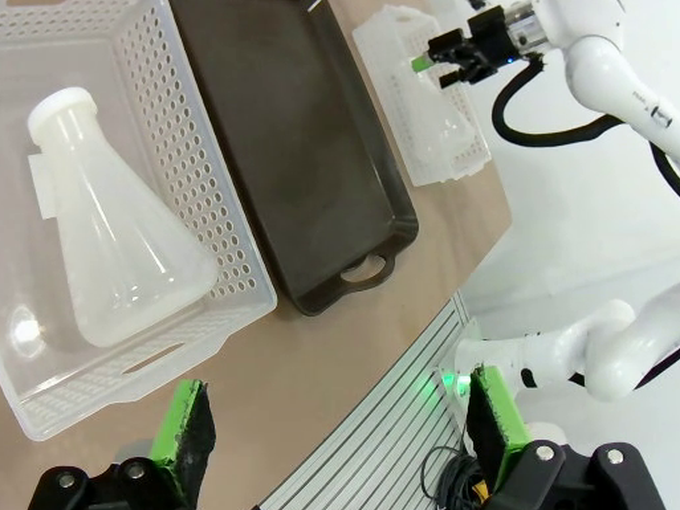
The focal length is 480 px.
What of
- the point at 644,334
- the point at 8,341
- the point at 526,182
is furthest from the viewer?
the point at 526,182

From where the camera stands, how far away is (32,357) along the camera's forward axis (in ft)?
0.905

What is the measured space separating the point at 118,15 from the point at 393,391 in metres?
0.722

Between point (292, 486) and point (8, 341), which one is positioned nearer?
point (8, 341)

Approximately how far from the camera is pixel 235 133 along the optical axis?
0.463 m

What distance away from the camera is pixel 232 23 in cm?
49.1

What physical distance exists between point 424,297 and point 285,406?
31.4 centimetres

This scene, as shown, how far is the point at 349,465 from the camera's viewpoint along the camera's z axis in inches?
28.10

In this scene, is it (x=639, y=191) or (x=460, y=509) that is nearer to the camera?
(x=460, y=509)

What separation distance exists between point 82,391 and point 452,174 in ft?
1.880

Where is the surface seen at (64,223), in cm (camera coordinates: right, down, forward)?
(-17.6, -2.0, 27.3)

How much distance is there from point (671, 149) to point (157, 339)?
0.646 metres

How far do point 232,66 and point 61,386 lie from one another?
0.359 m

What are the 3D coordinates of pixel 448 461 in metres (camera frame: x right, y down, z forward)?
(0.235, 0.441, 0.947)

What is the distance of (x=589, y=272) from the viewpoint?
4.958ft

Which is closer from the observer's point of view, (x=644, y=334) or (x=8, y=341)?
(x=8, y=341)

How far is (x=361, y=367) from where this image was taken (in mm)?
546

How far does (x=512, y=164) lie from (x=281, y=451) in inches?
54.47

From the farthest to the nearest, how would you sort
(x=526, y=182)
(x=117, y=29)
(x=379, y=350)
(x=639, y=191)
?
(x=526, y=182) → (x=639, y=191) → (x=379, y=350) → (x=117, y=29)

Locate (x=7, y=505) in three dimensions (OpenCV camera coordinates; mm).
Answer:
(-218, 168, 232)

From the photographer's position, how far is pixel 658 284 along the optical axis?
4.490 feet

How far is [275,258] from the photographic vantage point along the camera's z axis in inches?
17.82

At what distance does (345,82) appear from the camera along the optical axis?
63.2 cm
